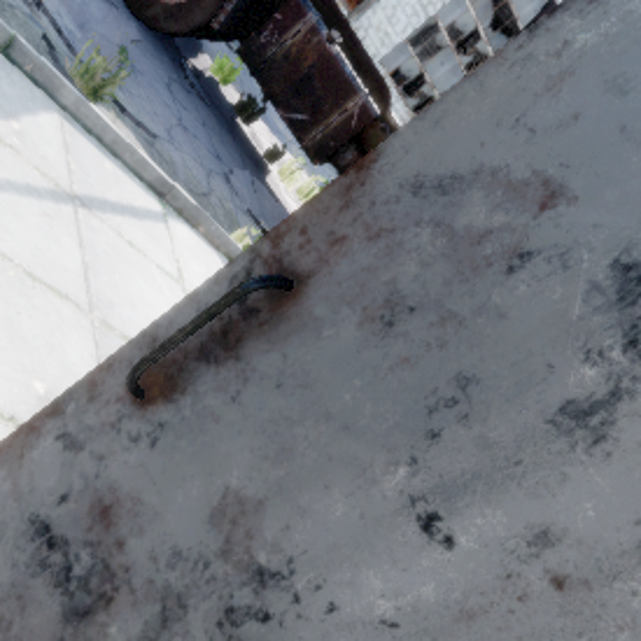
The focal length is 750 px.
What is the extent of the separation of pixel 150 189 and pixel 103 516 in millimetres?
4478

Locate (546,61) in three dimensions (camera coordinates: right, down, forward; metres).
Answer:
(0.37, -0.42, 1.48)

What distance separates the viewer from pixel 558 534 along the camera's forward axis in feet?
3.77

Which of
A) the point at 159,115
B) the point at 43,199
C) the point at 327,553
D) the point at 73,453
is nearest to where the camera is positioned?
the point at 327,553

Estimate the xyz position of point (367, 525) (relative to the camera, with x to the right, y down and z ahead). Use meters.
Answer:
(0.08, 0.36, 1.29)

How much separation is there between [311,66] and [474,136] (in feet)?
23.2

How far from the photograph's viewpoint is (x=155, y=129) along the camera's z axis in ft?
22.3

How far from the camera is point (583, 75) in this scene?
1.43 metres

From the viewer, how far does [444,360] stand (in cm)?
134

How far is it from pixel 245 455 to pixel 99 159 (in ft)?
13.8

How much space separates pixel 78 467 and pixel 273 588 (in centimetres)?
61

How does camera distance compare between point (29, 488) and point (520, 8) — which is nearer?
point (29, 488)

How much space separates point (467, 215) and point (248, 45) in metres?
7.27

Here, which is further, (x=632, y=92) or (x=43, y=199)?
(x=43, y=199)

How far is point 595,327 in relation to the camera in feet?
4.11

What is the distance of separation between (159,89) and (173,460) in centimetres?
681

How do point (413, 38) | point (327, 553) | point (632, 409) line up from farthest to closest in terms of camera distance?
point (413, 38) → point (327, 553) → point (632, 409)

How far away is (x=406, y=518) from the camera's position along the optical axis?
1260mm

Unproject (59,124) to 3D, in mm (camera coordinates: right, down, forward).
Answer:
(-1694, -1209, 4950)

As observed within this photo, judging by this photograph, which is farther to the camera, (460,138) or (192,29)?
(192,29)

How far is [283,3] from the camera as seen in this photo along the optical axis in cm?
892

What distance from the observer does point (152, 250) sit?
16.6 feet

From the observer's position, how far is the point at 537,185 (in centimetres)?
139
